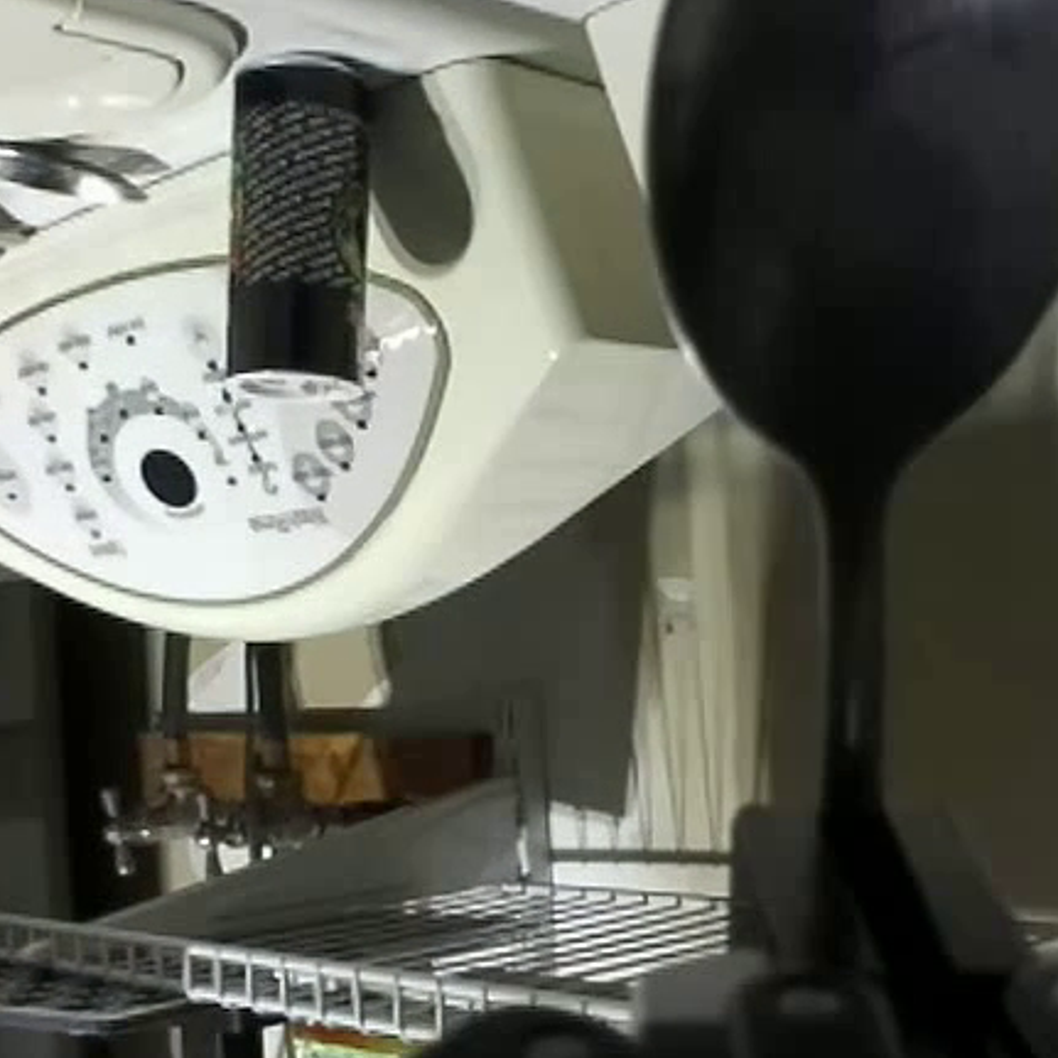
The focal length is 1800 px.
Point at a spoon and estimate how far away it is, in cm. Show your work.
Position in the image: (884, 20)
Edge pixels: (664, 282), (1040, 318)
Apparent span = √((1040 - 664)² + (318 - 282)²) = 378 px
True span ≈ 3.3 cm
Depth = focal length · true span / apparent span = 1800 · 3.3 / 378 = 15.7 cm
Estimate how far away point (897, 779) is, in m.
0.874
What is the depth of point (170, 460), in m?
0.703
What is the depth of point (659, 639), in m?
0.996
